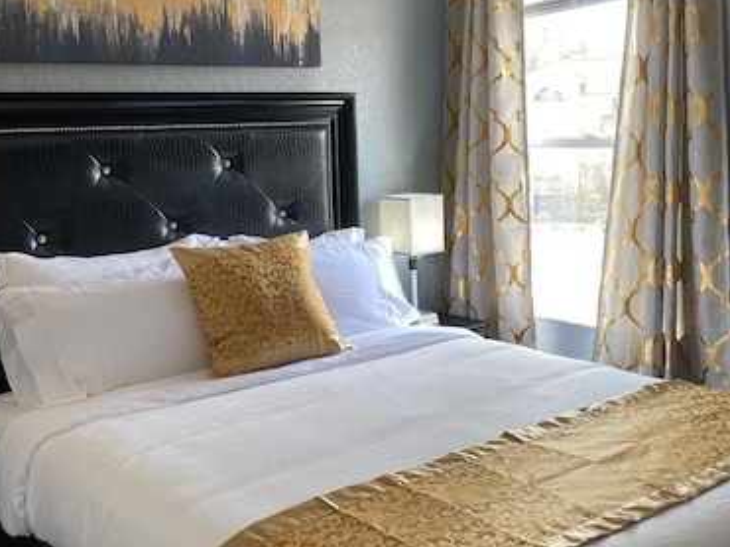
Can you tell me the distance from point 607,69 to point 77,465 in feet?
8.41

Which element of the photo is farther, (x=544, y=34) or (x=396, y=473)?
(x=544, y=34)

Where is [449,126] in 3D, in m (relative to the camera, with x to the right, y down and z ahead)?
(0.37, -0.65, 4.35)

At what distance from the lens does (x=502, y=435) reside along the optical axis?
7.91ft

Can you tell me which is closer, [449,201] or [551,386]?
[551,386]

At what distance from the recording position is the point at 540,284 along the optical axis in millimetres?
4322

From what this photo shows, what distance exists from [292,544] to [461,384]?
1099 mm

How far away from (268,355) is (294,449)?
684 millimetres

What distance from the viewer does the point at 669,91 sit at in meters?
3.42

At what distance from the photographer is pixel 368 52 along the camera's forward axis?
4.12 meters

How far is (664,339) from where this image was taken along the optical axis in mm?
3559

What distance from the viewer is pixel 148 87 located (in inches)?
137

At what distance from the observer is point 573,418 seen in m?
2.52

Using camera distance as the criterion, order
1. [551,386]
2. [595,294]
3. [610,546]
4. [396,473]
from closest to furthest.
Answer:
[610,546] → [396,473] → [551,386] → [595,294]

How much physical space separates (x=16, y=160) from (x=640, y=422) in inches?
79.6

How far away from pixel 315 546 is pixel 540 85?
283 centimetres

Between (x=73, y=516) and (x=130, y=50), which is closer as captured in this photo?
(x=73, y=516)

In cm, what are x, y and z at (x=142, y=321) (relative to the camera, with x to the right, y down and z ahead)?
(-66, 14, 297)

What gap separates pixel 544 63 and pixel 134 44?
1.73 m

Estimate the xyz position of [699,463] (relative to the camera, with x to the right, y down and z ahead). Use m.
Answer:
(0.74, 0.42, 2.19)

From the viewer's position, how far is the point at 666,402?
8.72 feet

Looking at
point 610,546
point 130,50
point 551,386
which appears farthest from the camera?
point 130,50

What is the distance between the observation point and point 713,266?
11.1 feet
